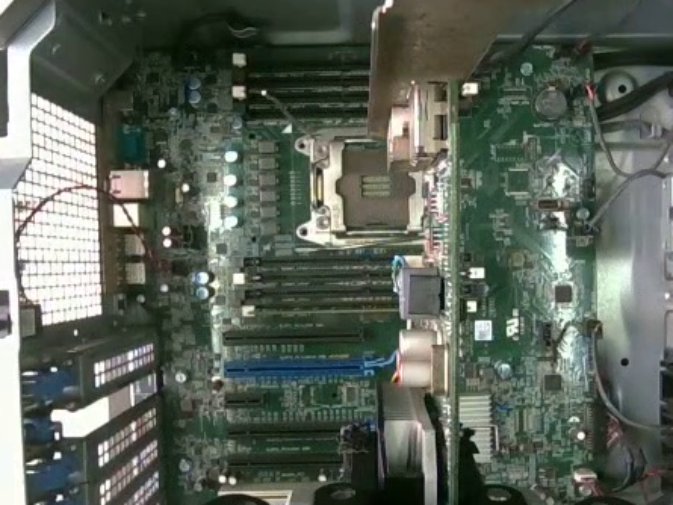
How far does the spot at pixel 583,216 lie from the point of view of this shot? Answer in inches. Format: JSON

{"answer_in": 14.9}

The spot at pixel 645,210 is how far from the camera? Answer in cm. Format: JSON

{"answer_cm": 38.9}

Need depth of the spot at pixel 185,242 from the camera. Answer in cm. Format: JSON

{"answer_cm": 39.0}

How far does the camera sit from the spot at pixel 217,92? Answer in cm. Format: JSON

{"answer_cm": 39.3}

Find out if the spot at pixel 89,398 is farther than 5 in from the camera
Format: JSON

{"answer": true}

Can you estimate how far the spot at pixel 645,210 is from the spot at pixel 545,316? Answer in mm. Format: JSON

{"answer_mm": 101}

